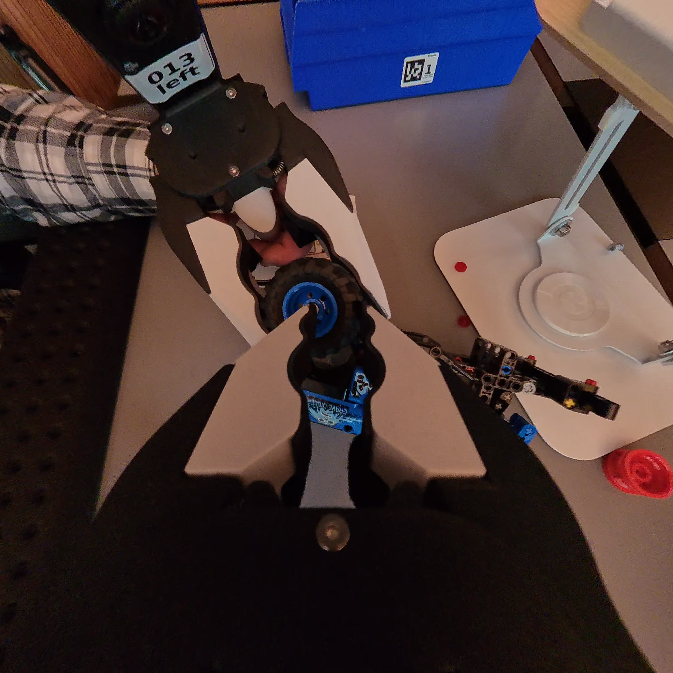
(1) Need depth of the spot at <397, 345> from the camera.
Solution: 10.3 centimeters
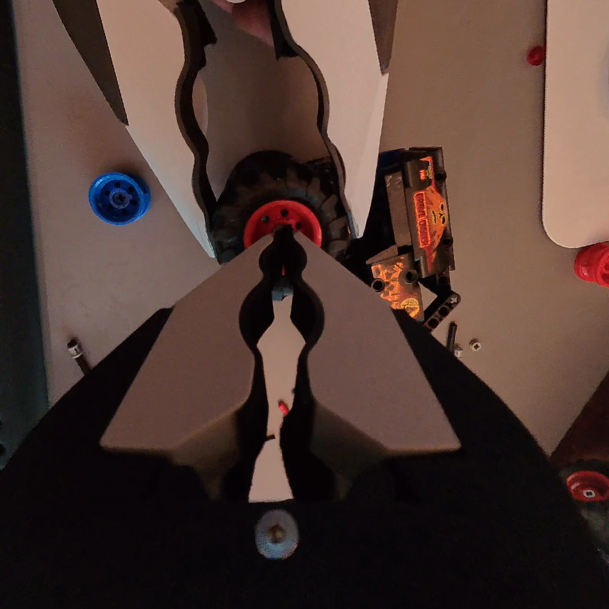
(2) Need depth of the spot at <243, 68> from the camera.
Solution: 21.2 centimeters
